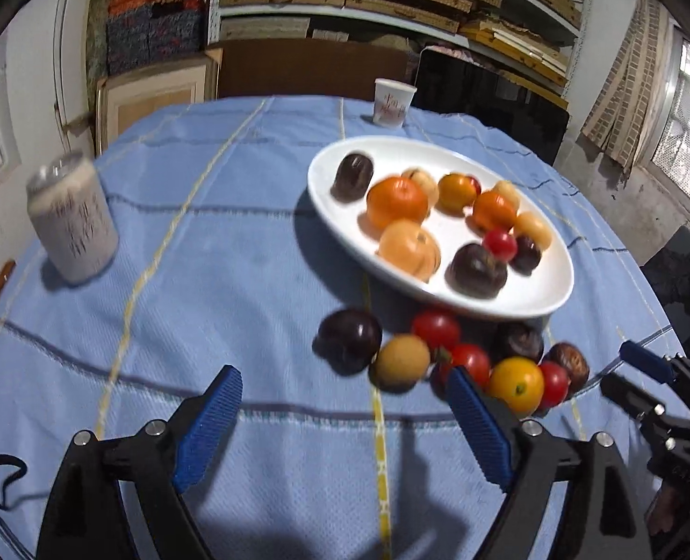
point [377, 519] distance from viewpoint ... 9.8 centimeters
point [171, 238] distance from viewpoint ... 20.0 centimeters
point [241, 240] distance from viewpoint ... 20.9 centimeters
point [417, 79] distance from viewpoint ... 102.4 centimeters
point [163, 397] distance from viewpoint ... 12.1 centimeters
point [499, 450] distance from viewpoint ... 6.1 centimeters
